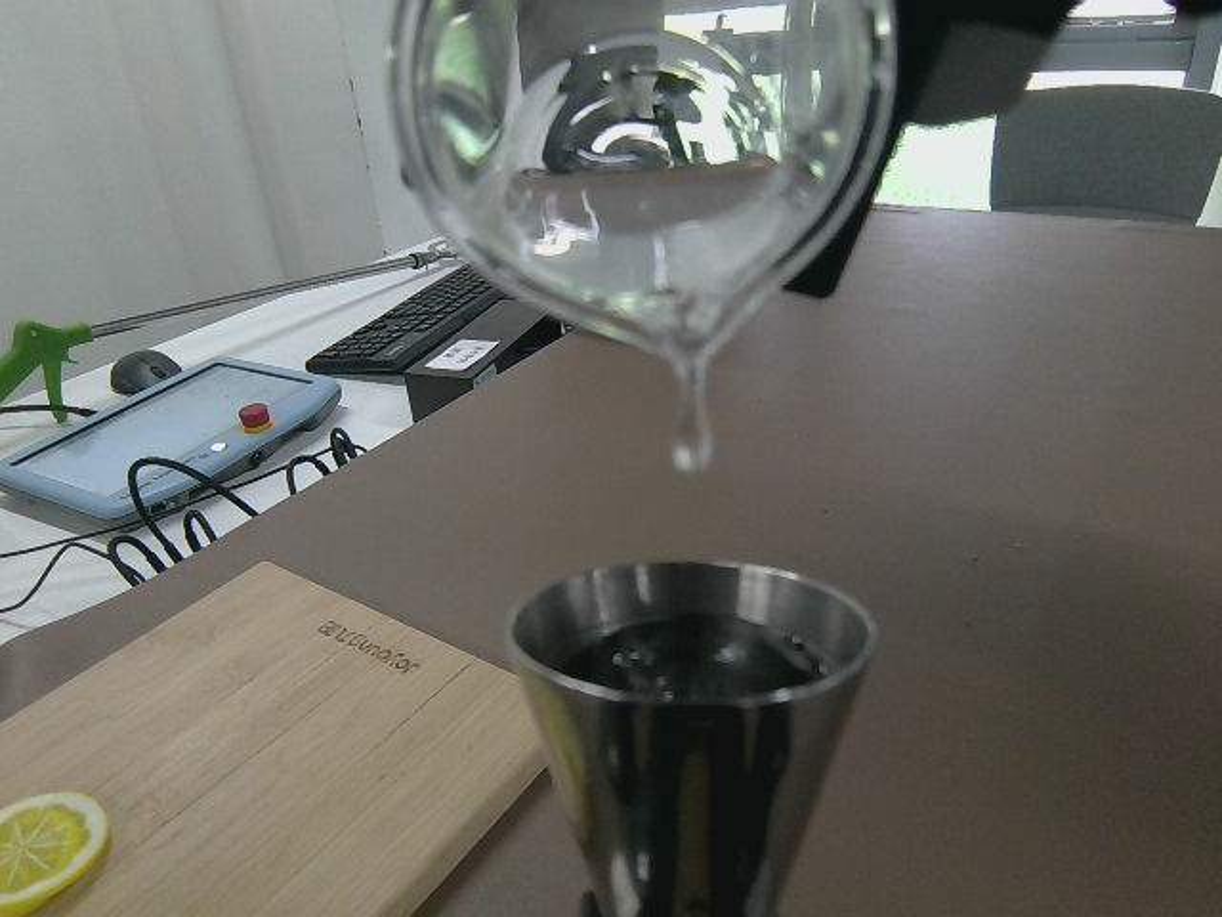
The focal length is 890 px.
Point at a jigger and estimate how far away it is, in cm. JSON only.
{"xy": [690, 788], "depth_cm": 10.5}
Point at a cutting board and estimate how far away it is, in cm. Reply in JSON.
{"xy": [291, 753], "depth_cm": 40.0}
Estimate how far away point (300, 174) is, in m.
2.295
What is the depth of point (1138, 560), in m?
0.503
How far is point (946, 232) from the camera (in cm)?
110.1
